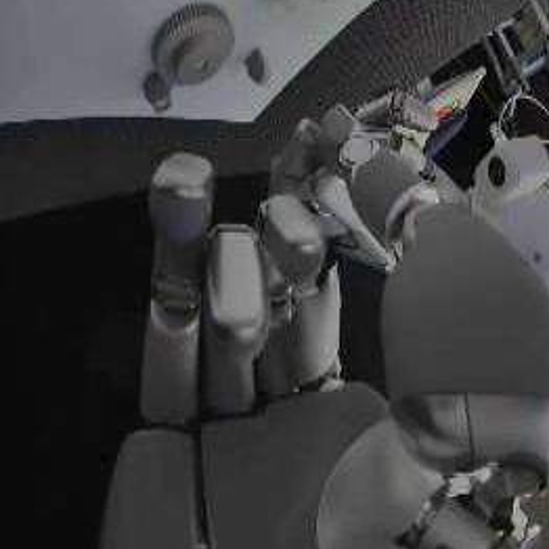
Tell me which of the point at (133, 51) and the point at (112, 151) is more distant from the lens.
the point at (112, 151)
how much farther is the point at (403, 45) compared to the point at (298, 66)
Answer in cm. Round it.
5 cm
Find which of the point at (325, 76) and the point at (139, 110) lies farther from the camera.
the point at (325, 76)
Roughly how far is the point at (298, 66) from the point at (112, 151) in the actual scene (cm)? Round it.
21 cm
